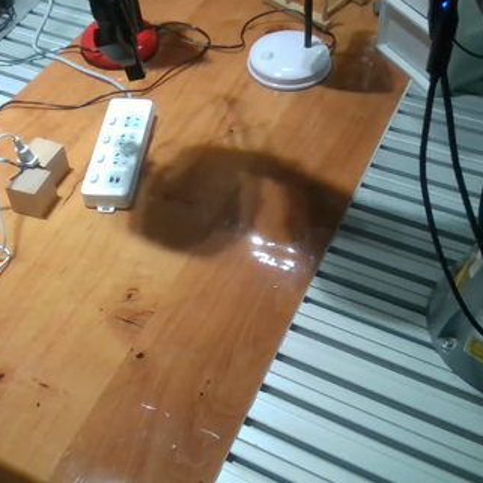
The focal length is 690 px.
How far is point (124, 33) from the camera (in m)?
0.787
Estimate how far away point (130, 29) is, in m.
0.787
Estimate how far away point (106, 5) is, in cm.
74.3
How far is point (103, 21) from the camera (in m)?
0.748
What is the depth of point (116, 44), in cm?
75.3
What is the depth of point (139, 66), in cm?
82.6
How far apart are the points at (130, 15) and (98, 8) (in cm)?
6.0
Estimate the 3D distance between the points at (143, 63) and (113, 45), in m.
0.091
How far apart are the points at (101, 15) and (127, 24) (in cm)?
3.8
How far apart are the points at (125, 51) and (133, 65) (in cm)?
4.3
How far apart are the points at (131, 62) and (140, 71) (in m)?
0.020
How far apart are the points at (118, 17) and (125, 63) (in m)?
0.063
